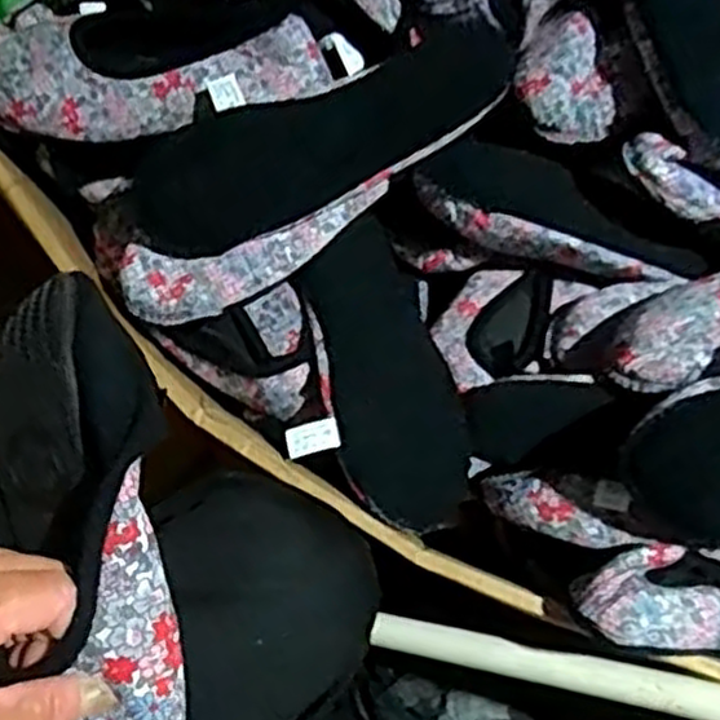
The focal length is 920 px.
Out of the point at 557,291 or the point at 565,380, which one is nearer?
the point at 565,380

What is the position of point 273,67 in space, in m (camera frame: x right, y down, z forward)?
(-0.068, -0.205, 0.711)

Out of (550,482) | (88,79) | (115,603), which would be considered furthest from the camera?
(88,79)

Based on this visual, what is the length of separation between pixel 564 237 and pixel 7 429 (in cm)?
42.3

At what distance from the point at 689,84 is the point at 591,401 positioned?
22.6 cm

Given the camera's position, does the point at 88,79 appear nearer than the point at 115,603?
No

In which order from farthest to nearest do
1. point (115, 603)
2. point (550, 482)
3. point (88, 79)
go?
1. point (88, 79)
2. point (550, 482)
3. point (115, 603)

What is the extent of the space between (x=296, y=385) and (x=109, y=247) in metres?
0.181

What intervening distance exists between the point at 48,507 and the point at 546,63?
51.3 centimetres

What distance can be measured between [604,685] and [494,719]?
191 mm

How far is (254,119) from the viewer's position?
0.659m

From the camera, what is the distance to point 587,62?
2.386 ft

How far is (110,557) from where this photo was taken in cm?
32.2

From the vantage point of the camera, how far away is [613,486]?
2.031ft

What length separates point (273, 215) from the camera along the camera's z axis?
2.140 ft

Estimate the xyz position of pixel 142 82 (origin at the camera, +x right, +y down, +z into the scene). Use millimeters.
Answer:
(-161, -196, 695)

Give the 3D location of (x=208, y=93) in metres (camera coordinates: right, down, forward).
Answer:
(-0.114, -0.187, 0.701)

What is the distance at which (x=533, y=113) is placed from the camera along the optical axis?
2.355ft

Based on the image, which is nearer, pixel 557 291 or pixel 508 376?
pixel 508 376

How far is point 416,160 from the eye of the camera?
0.676m

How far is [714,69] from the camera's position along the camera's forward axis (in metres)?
0.704

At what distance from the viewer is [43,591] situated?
0.310 meters

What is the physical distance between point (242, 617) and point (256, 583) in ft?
0.060
